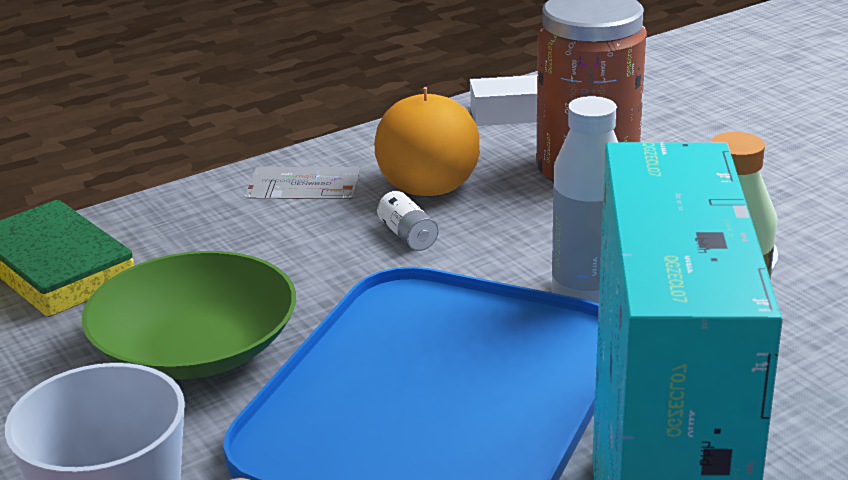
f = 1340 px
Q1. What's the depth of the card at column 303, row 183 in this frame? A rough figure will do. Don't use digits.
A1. one thousand seventy-two millimetres

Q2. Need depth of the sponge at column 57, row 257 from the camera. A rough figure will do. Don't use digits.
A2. nine hundred thirty-three millimetres

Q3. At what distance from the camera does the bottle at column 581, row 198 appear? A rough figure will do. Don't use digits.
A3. eight hundred sixty millimetres

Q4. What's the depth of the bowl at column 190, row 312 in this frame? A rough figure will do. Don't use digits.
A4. nine hundred five millimetres

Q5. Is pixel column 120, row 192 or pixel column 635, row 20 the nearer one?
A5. pixel column 635, row 20

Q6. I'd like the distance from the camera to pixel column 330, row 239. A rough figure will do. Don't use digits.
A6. nine hundred ninety-four millimetres

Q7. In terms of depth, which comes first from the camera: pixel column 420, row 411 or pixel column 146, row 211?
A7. pixel column 420, row 411

